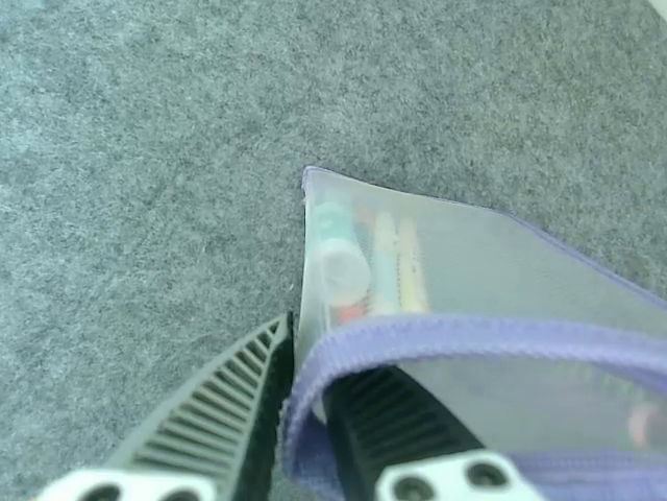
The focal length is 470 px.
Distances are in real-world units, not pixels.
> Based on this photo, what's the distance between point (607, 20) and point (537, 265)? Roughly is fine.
~0.20 m
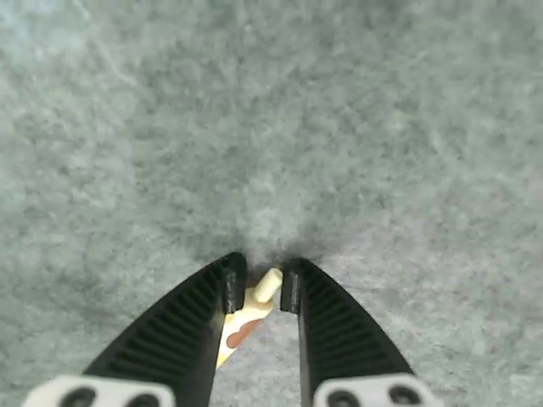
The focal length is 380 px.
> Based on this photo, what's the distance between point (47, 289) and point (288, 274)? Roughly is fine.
~0.07 m
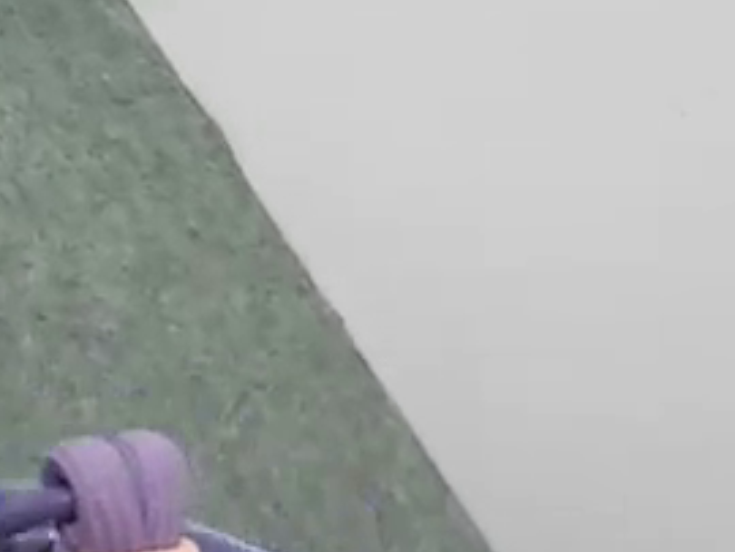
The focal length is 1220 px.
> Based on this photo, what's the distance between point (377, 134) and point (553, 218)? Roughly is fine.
~0.09 m
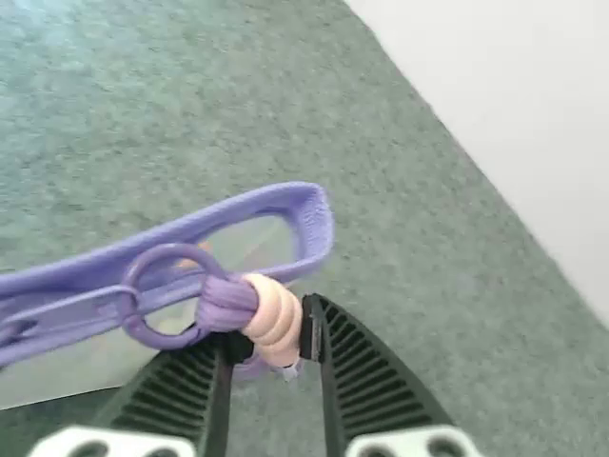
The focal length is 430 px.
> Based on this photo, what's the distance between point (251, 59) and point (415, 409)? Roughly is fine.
~0.39 m
